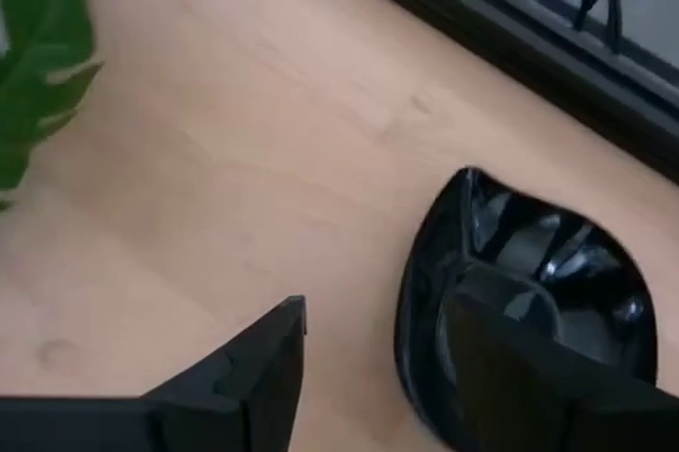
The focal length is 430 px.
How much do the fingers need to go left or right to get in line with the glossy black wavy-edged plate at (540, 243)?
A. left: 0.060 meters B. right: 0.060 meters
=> B
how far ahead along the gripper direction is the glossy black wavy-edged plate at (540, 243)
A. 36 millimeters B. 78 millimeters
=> A
